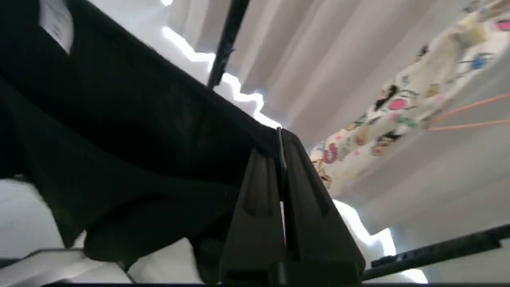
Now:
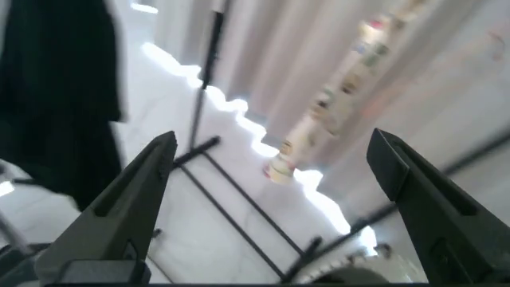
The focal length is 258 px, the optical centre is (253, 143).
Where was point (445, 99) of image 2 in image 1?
[500, 121]
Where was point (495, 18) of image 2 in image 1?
out of view
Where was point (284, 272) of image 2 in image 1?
out of view
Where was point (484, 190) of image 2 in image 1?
out of view
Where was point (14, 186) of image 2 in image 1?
out of view
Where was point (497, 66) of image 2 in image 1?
out of view
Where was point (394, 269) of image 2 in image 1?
out of view
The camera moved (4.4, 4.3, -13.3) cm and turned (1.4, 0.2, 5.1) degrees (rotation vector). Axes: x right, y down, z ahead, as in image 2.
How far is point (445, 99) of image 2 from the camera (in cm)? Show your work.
Match in image 1: (500, 121)
Lens distortion: small
Corrected for the turn = (500, 121) rotated by (-1.4, -0.2, -5.1) degrees = (495, 106)
Shift in x = 495 - 445 = 50 px
Pixels from centre = 495 - 253 = 242 px
Depth = (focal length * move right - pixels from centre * move ahead) / shift = (258 * 4.4 - 242 * (-13.3)) / 50 = (1135.2 - (-3218.6)) / 50 = 4353.8 / 50 = 87.1 cm
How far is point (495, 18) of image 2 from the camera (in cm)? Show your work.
Match in image 1: out of view, so can't triangulate
Depth by eye ≈ 70.6 cm
